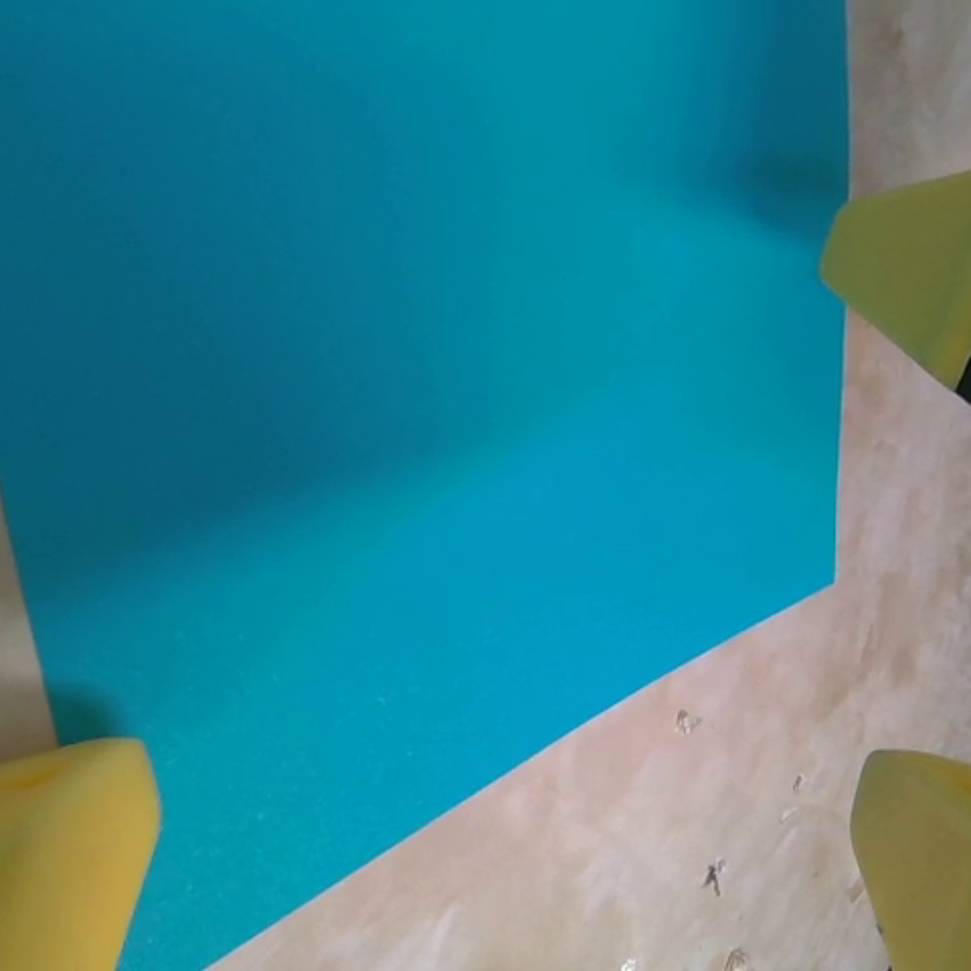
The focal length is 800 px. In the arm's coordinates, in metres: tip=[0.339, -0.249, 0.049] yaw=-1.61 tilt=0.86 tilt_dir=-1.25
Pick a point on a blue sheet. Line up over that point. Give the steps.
Blue sheet: at (401, 328)
Where the gripper would land: (337, 698)
Gap right in the picture ≈ 0.013 m
Gap up in the picture ≈ 0.054 m
Picture right, in the arm's axes = (cos(yaw), sin(yaw)) = (cos(-1.61), sin(-1.61)) = (-0.039, -0.999)
Picture up, in the arm's axes = (-sin(yaw), cos(yaw)) = (0.999, -0.039)
Move = gap right * picture right + gap up * picture up = 0.013 * (-0.039, -0.999) + 0.054 * (0.999, -0.039) = (0.053, -0.015) m
Target = tip + move = (0.339, -0.249) + (0.053, -0.015) = (0.392, -0.264) m
Length of the move = sqrt(0.053^2 + (-0.015)^2) = 0.055 m
Lined up already (within 0.02 m)? 0.055 >= 0.02, so no
